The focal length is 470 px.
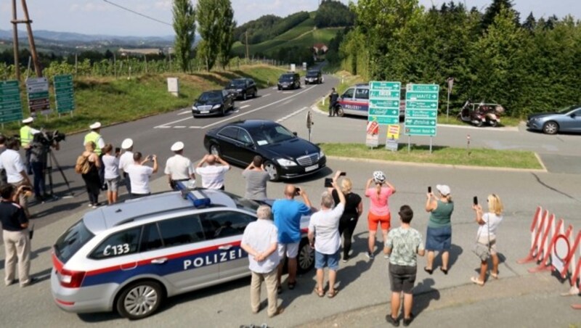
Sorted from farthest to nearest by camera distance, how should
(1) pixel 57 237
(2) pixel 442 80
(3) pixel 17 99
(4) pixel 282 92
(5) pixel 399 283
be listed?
1. (4) pixel 282 92
2. (2) pixel 442 80
3. (3) pixel 17 99
4. (1) pixel 57 237
5. (5) pixel 399 283

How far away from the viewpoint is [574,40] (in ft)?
81.5

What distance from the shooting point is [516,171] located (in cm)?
1483

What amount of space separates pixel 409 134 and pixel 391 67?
13879mm

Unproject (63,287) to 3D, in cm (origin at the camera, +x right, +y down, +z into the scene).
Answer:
(-294, 160, 608)

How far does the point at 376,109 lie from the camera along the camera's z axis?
57.1 feet

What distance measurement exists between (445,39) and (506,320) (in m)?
22.5

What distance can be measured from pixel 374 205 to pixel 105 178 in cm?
616

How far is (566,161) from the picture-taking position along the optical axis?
53.2ft

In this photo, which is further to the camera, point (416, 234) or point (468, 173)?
point (468, 173)

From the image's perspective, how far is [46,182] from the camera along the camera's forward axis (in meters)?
14.0

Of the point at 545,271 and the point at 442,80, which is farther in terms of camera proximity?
the point at 442,80

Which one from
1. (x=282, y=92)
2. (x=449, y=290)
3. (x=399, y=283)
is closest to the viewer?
(x=399, y=283)

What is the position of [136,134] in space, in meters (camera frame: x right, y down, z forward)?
(-7.30, -1.40, 22.28)

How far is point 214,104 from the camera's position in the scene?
27828mm

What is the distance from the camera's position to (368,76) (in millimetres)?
38344

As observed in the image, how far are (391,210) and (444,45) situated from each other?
17964mm

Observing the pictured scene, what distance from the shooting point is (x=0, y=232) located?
32.9ft

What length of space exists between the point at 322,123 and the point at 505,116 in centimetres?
1033

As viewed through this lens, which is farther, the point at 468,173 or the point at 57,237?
the point at 468,173

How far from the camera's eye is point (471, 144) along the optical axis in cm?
1933

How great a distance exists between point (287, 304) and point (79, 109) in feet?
79.9

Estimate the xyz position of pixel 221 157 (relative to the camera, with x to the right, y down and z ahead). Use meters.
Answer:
(-2.32, -0.23, 15.83)
